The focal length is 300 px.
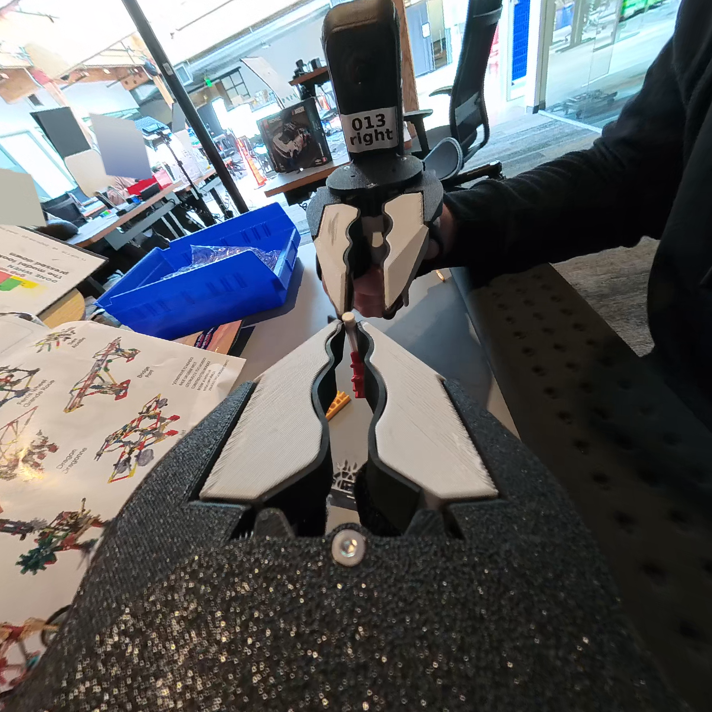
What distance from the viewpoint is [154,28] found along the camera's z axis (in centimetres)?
388.4

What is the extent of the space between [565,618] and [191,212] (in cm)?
380.1

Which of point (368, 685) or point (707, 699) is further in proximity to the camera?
point (707, 699)

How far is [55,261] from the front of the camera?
0.275 m

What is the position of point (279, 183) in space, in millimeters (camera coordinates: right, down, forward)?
(-398, -901, 1572)

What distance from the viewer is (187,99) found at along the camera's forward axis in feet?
3.834

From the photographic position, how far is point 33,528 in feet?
0.415

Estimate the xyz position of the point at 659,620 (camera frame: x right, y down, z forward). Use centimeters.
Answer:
(13.2, 11.5, 12.9)

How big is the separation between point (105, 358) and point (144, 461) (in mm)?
80

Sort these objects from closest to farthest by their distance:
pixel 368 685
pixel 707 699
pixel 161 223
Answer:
pixel 368 685
pixel 707 699
pixel 161 223

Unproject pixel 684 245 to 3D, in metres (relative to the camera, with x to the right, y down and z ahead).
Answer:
(0.212, -0.071, 0.193)

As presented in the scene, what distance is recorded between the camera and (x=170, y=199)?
2.453m

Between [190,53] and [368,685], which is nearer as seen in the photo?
[368,685]

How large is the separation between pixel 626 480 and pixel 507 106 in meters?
5.128

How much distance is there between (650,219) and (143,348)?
0.451m

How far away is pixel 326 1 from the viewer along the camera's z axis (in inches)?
156.44

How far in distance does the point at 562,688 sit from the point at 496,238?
33.0 centimetres

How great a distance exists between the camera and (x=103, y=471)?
0.482ft

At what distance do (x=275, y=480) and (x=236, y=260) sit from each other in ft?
1.360

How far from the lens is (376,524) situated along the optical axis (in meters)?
0.211

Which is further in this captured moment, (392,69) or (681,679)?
(392,69)

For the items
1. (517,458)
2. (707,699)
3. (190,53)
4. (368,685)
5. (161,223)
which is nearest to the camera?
(368,685)

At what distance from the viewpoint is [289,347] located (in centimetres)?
39.8
